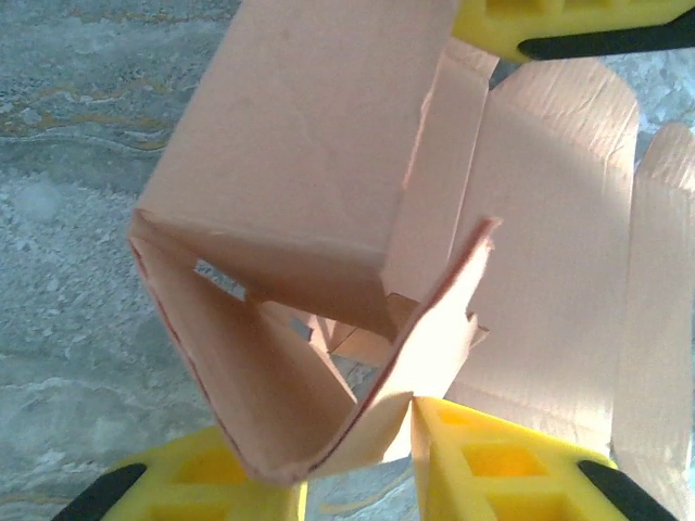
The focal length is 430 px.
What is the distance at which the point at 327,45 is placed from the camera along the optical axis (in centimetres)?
6.6

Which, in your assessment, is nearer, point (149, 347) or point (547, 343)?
point (149, 347)

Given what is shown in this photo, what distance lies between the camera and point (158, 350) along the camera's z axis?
0.434ft

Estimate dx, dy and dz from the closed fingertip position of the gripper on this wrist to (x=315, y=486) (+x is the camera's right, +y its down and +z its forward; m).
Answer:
(-0.014, 0.039, 0.047)

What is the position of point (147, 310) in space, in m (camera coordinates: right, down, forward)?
(-0.065, 0.016, 0.134)

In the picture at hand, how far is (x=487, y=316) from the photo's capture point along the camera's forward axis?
180 mm

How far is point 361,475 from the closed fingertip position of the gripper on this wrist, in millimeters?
66

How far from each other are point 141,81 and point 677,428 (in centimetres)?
28.2

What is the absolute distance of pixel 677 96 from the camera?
11.39 inches

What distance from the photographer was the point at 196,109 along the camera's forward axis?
0.217ft

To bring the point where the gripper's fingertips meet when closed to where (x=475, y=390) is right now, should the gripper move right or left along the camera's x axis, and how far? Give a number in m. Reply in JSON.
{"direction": "right", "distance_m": 0.048}

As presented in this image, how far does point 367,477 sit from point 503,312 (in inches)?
3.44

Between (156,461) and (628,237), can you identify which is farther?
(628,237)

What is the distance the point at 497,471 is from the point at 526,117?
0.18 metres

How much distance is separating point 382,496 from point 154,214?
13.0 centimetres

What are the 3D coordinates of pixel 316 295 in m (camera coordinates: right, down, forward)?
(-0.006, 0.006, 0.075)

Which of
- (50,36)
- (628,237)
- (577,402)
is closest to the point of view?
(50,36)

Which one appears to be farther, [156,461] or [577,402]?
[577,402]

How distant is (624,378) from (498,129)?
0.436 ft

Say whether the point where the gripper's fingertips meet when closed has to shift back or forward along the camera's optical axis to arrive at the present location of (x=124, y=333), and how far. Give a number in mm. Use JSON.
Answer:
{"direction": "forward", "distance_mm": 37}

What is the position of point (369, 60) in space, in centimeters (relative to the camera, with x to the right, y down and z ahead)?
(0.3, -3.0, 6.3)

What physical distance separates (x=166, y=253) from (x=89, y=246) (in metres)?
0.09

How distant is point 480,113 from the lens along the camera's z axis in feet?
0.65

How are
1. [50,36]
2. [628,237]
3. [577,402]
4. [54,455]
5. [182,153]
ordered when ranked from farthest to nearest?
[628,237] > [577,402] > [50,36] > [54,455] > [182,153]

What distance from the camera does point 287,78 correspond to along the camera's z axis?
0.07 meters

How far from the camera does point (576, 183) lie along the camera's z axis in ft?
0.70

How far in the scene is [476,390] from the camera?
0.17 m
